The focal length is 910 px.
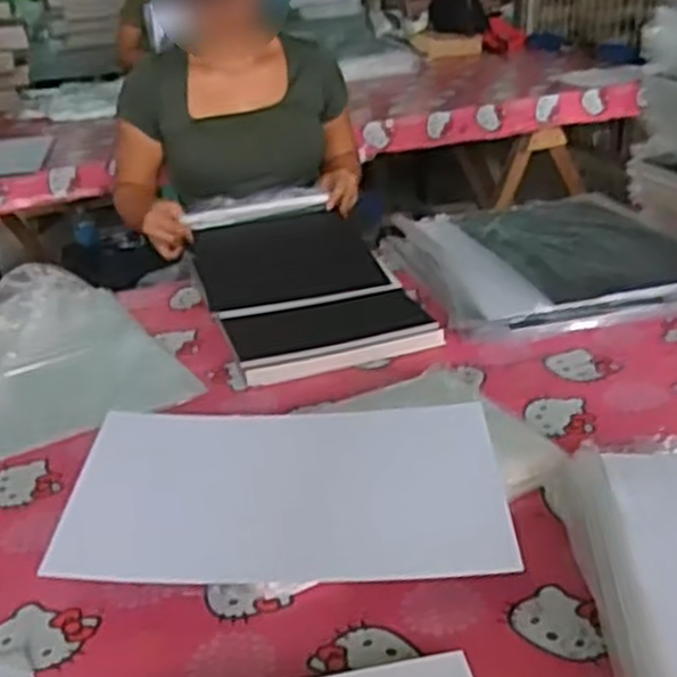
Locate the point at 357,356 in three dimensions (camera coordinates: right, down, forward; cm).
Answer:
(2.5, 2.3, 115.0)

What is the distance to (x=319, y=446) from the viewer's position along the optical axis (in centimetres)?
93.1

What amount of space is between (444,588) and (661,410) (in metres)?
0.382

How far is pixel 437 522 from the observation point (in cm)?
79.1

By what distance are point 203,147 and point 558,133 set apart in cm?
141.2

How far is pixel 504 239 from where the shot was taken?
1.349 meters

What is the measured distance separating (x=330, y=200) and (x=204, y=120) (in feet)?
0.909

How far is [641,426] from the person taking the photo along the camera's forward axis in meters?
0.948

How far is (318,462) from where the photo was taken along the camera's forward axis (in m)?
0.906

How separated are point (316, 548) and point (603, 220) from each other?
2.812 feet

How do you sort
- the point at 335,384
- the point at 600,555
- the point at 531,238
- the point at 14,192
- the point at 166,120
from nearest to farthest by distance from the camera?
the point at 600,555, the point at 335,384, the point at 531,238, the point at 166,120, the point at 14,192

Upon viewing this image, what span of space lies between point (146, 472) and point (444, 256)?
23.86 inches

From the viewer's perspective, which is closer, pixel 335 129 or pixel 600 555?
pixel 600 555

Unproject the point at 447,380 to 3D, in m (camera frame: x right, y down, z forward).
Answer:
(0.119, 0.046, 0.994)

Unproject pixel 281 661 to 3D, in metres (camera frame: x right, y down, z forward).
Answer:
(-0.043, 0.246, 0.685)

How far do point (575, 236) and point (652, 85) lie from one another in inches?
9.66

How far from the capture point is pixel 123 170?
175.2 cm

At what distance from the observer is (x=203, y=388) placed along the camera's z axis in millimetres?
1104

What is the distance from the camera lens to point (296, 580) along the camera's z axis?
755mm

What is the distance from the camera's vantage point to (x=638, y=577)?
2.127 feet

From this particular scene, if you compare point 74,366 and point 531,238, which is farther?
point 531,238

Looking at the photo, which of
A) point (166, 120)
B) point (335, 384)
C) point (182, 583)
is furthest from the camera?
point (166, 120)

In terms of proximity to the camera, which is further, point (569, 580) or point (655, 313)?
point (655, 313)
